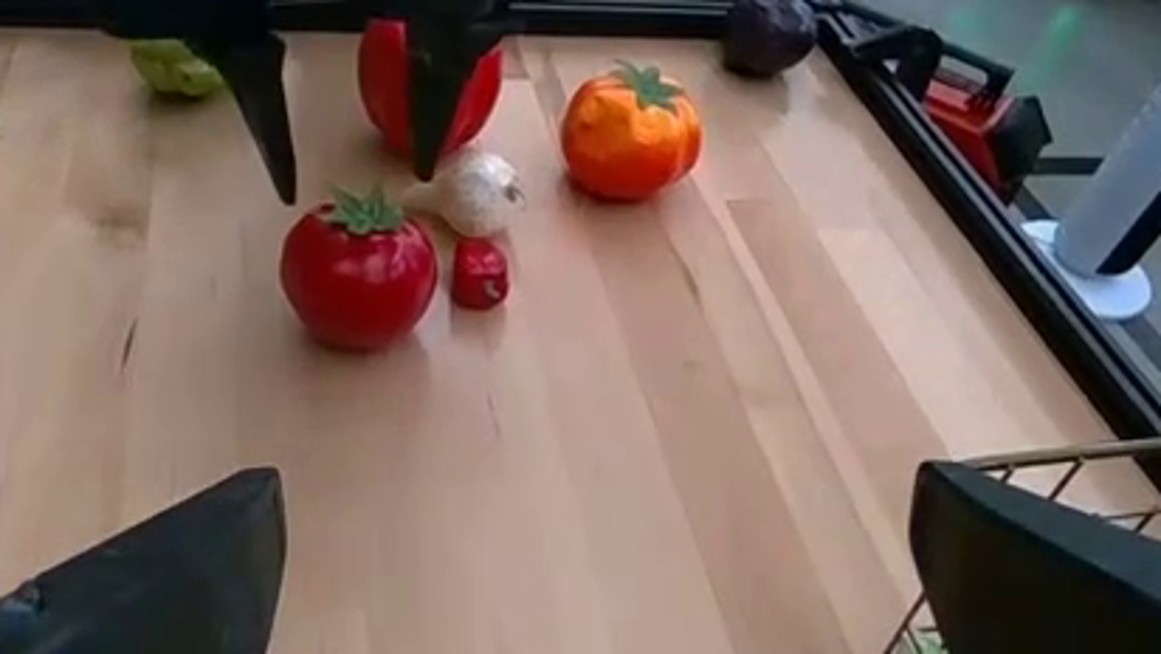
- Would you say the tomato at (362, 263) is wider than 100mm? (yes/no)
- No
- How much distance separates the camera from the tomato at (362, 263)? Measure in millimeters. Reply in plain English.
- The photo places the tomato at (362, 263) at a depth of 403mm.
